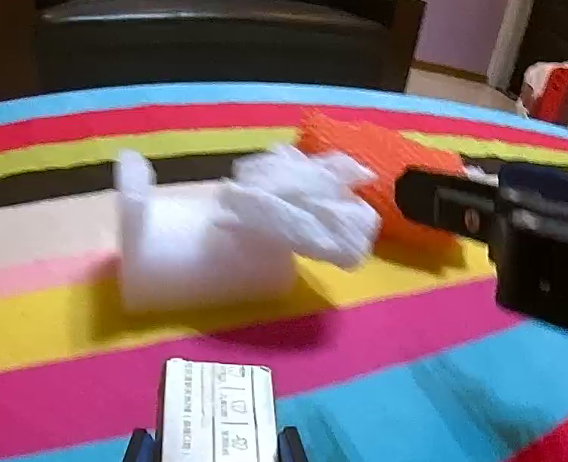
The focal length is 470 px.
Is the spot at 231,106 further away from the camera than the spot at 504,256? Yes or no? yes
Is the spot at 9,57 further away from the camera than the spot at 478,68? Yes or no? no
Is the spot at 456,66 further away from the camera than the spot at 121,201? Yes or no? yes
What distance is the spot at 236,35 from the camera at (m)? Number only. 1.69
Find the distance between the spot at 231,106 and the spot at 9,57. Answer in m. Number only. 1.35
